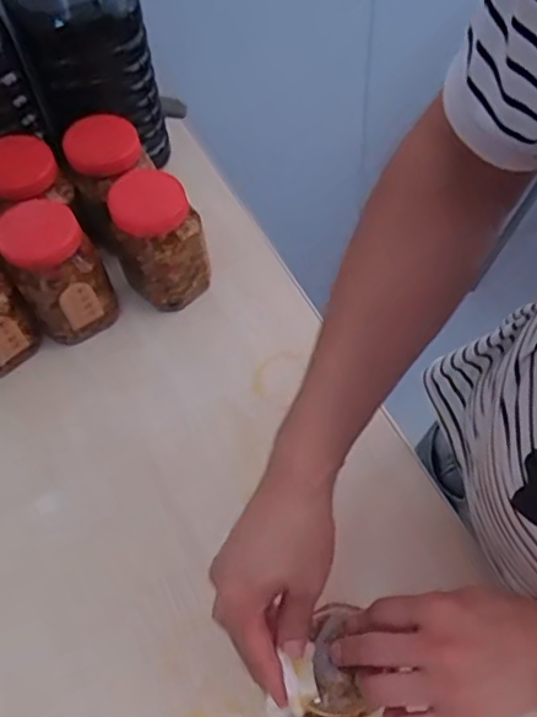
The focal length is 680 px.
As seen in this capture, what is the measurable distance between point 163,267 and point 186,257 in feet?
0.081

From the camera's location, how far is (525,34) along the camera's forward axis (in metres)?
0.322

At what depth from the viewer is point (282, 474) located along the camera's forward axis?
398mm

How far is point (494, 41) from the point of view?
0.340m

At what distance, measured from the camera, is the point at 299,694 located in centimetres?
40.1

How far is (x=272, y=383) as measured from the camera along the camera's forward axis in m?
0.678

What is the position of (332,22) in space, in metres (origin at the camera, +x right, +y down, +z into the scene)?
(0.118, -0.566, 1.234)

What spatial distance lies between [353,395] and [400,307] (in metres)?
0.058

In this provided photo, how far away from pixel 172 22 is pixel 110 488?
2.128 feet

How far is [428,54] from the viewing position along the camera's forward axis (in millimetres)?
1256

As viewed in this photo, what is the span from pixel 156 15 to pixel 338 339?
2.451ft

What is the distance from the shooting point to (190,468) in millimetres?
728

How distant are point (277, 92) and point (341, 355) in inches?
39.77

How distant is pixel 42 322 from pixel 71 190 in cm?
13.2

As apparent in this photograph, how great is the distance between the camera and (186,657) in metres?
0.542

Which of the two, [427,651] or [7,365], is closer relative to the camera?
[427,651]

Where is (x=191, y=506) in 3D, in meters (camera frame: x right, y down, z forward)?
(-0.079, 0.161, 0.730)

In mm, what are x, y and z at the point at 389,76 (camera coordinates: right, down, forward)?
(218, -485, 1237)

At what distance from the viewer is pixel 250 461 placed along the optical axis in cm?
72.1
